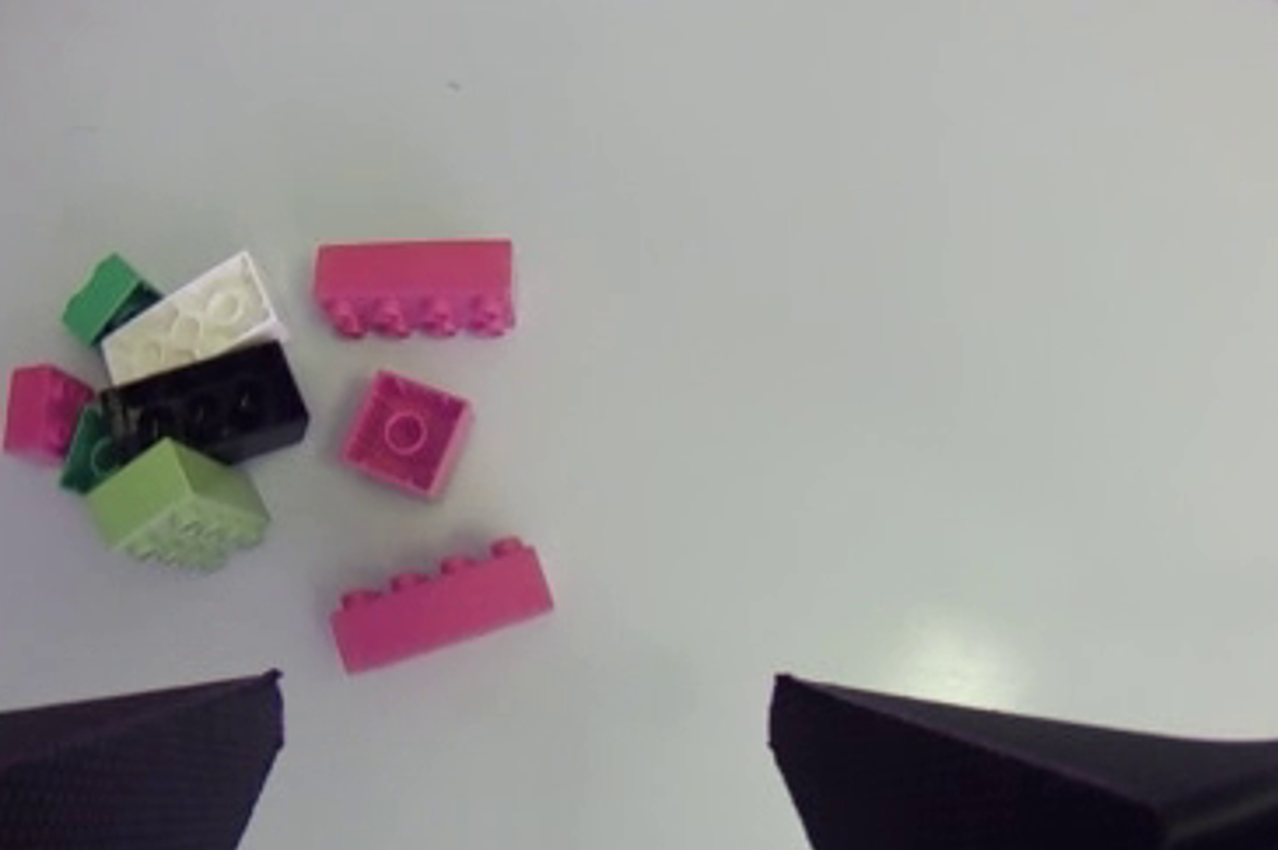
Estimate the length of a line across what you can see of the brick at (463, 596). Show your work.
Physical span ≈ 6.3 cm
Edge pixels: (337, 639), (543, 570)
Apparent span = √((543 − 337)² + (639 − 570)²) = 217 px
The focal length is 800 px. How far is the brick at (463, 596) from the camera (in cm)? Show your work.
Distance from the camera = focal length × physical span / apparent span = 800 × 6.3 / 217 = 23.2 cm
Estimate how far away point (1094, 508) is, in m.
0.25
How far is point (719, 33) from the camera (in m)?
0.29
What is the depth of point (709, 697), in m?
0.25
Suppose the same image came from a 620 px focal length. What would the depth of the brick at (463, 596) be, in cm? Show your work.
Distance from the camera = focal length × physical span / apparent span = 620 × 6.3 / 217 = 18.0 cm
